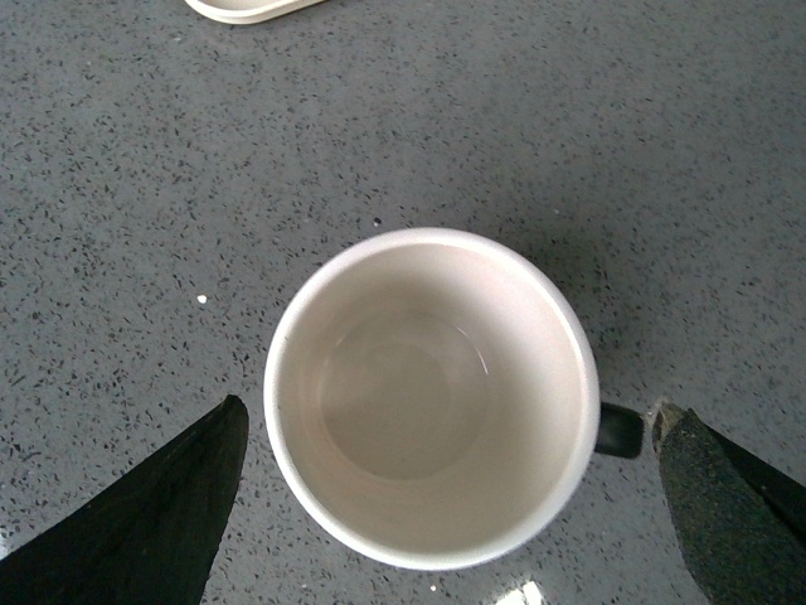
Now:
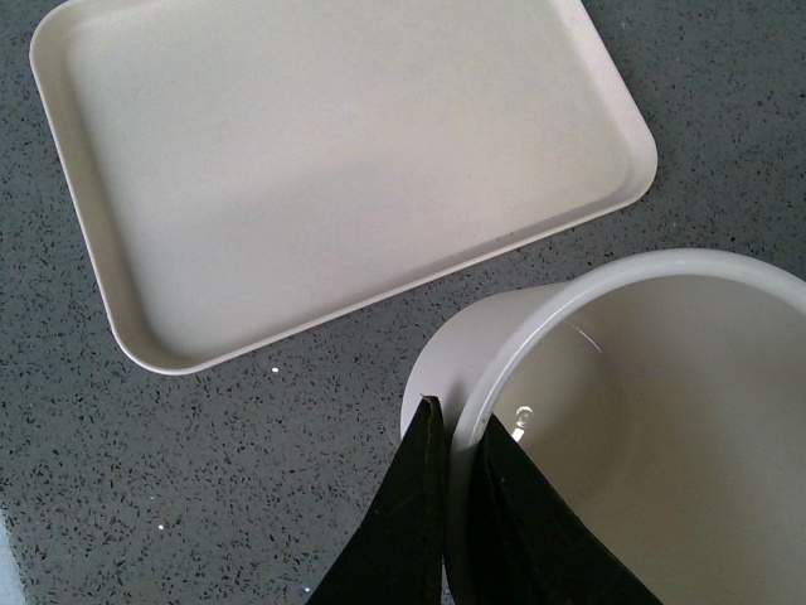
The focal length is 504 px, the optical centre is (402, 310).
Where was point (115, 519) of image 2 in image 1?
[182, 160]
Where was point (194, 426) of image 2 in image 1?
[255, 79]
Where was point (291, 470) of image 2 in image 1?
[355, 116]
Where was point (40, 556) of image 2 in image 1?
[111, 192]
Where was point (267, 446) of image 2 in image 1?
[329, 95]
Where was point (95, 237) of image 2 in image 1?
out of view
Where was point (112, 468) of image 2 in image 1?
[176, 115]
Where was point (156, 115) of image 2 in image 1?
out of view
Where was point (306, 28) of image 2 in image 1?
out of view
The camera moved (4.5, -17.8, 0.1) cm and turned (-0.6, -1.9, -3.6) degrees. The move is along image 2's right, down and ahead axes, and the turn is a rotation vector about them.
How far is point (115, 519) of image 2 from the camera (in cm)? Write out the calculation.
In image 1: (182, 160)
Lens distortion: small
Corrected for the turn = (182, 160) rotated by (0.6, 1.9, 3.6) degrees = (211, 143)
Disparity in y = 143 - 519 = -376 px
Pixels from centre = 143 - 310 = -167 px
Depth = (focal length * move down - pixels from centre * move ahead) / disparity = (504 * (-17.8) - (-167) * 0.1) / (-376) = (-8971.2 - (-16.7)) / (-376) = -8954.5 / (-376) = 23.8 cm
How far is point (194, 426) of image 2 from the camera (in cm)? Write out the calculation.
In image 1: (255, 79)
Lens distortion: small
Corrected for the turn = (255, 79) rotated by (0.6, 1.9, 3.6) degrees = (287, 66)
Disparity in y = 66 - 426 = -360 px
Pixels from centre = 66 - 310 = -244 px
Depth = (focal length * move down - pixels from centre * move ahead) / disparity = (504 * (-17.8) - (-244) * 0.1) / (-360) = (-8971.2 - (-24.4)) / (-360) = -8946.8 / (-360) = 24.9 cm
